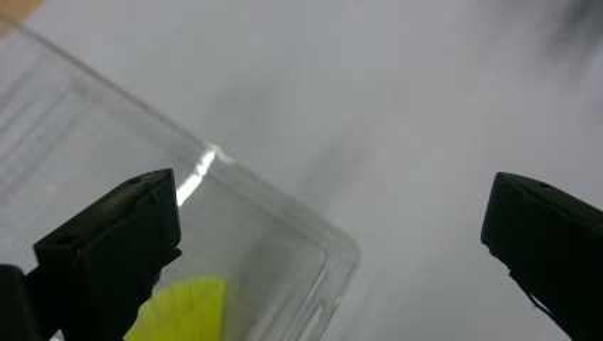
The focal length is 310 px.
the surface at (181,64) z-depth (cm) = 25.7
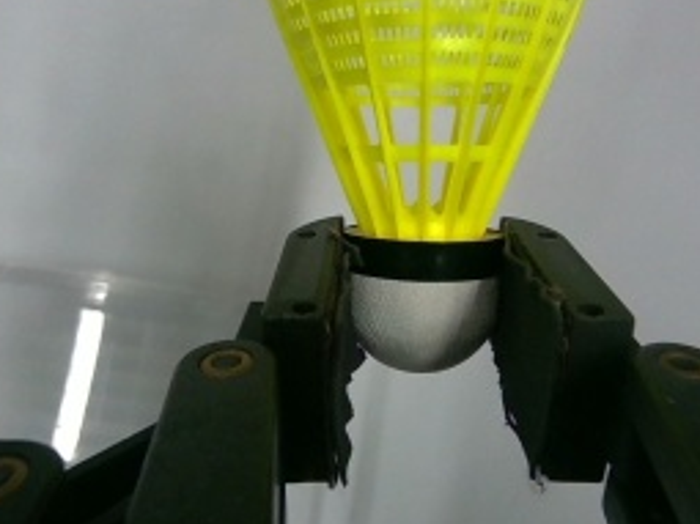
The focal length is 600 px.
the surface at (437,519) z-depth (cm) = 24.6
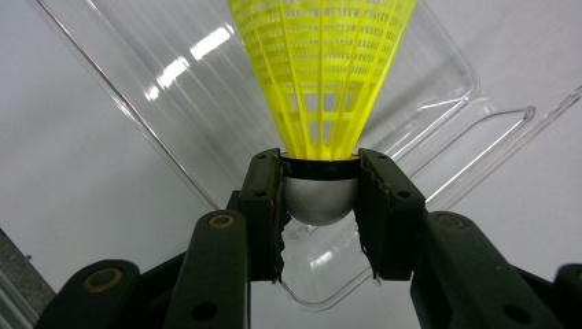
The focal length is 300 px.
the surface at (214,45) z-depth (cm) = 16.6
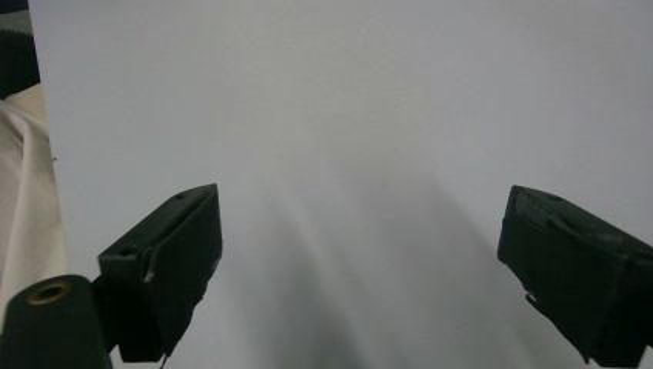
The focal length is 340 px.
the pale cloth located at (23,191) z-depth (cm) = 21.3
